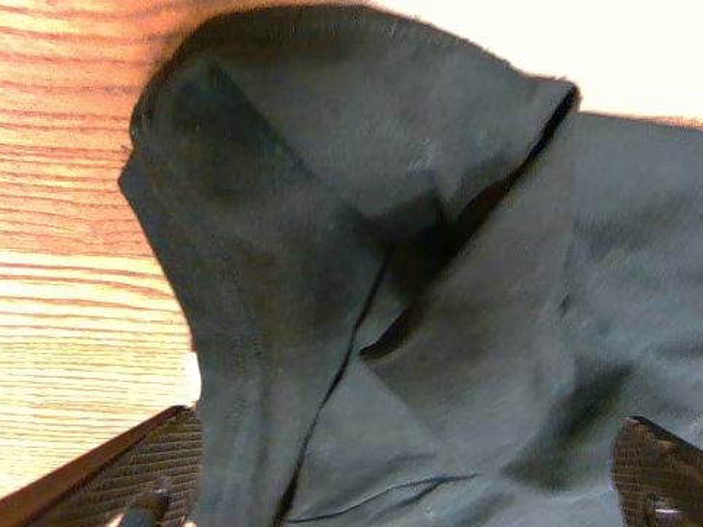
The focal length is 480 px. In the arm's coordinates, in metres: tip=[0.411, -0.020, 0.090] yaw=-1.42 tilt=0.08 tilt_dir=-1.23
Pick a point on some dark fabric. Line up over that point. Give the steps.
Dark fabric: pixel (485, 270)
Where the gripper would land: (388, 244)
Offset right in the image ≈ 0.034 m
Offset up in the image ≈ -0.003 m
Image right, in the arm's axes = (cos(yaw), sin(yaw)) = (cos(-1.42), sin(-1.42)) = (0.150, -0.989)
Image up, in the arm's axes = (-sin(yaw), cos(yaw)) = (0.989, 0.150)
Move = offset right × image right + offset up × image up = 0.034 × (0.150, -0.989) + (-0.003) × (0.989, 0.150) = (0.002, -0.034) m
Target = tip + move = (0.411, -0.020) + (0.002, -0.034) = (0.413, -0.054) m
Distance to move = √(0.002² + (-0.034)²) = 0.034 m
Lined up before moving (within 0.02 m)? 0.034 ≥ 0.02, so no
